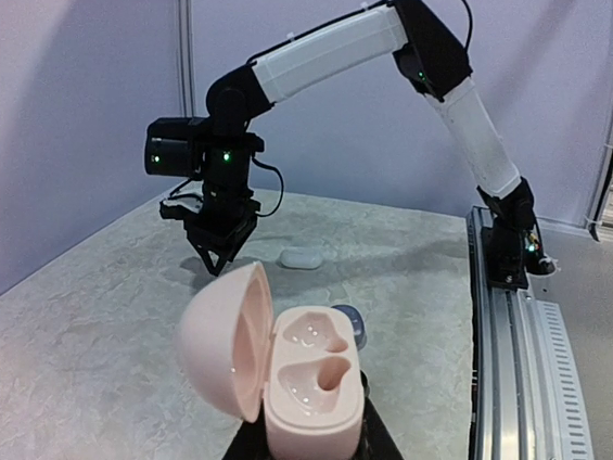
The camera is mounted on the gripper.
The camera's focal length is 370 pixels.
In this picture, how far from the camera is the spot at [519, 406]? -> About 32.2 centimeters.
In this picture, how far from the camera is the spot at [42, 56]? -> About 49.0 centimeters.
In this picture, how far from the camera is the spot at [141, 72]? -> About 73.4 centimeters.
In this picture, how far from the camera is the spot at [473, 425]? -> About 31.1 centimeters.
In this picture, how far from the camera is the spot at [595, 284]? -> About 49.7 centimeters.
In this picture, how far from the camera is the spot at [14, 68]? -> About 44.4 centimeters.
